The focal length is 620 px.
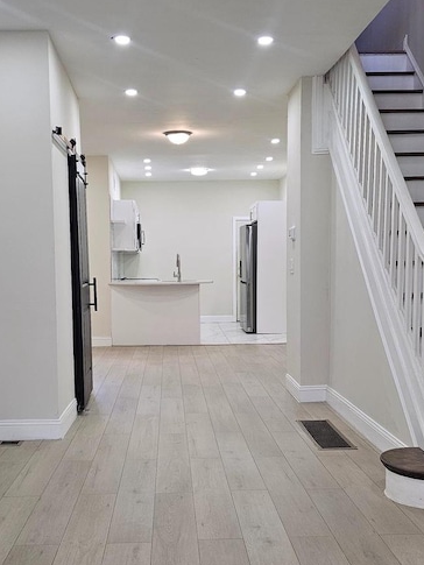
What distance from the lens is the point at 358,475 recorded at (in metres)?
3.44

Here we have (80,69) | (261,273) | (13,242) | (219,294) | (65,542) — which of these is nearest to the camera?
(65,542)

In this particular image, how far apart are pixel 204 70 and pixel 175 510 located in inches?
137

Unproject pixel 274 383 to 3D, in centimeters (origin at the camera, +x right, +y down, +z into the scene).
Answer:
(62, 102, 617)

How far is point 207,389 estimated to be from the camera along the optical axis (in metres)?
5.90

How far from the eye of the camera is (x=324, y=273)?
17.5 ft

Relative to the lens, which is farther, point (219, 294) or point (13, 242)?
point (219, 294)

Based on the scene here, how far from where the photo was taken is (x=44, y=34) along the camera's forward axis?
4125 millimetres

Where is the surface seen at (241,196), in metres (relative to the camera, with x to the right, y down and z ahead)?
(0.58, -1.67, 12.27)

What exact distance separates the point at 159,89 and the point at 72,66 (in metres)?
0.92

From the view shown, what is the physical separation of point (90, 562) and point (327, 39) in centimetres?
363

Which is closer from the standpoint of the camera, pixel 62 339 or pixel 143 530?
pixel 143 530

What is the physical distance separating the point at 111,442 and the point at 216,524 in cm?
153

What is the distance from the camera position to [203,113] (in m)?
6.56

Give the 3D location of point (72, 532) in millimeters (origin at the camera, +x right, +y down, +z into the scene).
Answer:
(-627, 1128, 2698)

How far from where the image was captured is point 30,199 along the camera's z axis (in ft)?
13.6

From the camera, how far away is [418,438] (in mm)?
3295

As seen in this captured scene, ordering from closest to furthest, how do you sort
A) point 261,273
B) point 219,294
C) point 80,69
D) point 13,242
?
point 13,242, point 80,69, point 261,273, point 219,294

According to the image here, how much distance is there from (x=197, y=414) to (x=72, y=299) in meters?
1.36

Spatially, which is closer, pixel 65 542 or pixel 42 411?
pixel 65 542

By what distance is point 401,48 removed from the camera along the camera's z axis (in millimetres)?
6144

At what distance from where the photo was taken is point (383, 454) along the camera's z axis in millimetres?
3212

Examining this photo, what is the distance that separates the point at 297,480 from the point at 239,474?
1.09 ft
